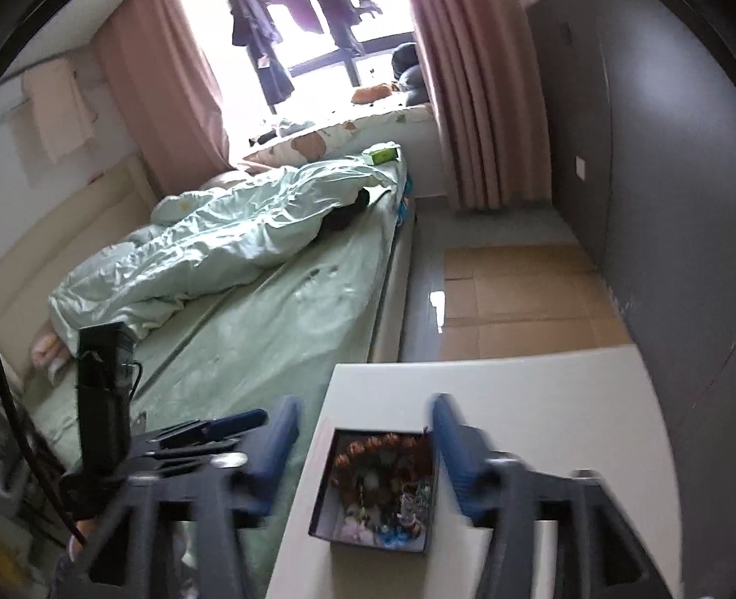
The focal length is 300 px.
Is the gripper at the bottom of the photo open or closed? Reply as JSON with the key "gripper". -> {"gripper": "open"}
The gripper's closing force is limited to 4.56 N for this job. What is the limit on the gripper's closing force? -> 4.56 N
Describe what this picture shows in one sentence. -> A gripper is held over a white table with a small open box of trinkets on it, in a bedroom with an unmade bed, pink curtains and a bright window.
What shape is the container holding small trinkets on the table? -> It is roughly square.
Need the closer of the spot at <540, 213> and the spot at <366, 69> to the camera. Return JSON. -> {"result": "spot at <540, 213>"}
Tell me how far into the scene the rumpled quilt near <220, 240> sits, measured from the camera. Report lengths in metres. Return JSON. -> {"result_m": 0.76}
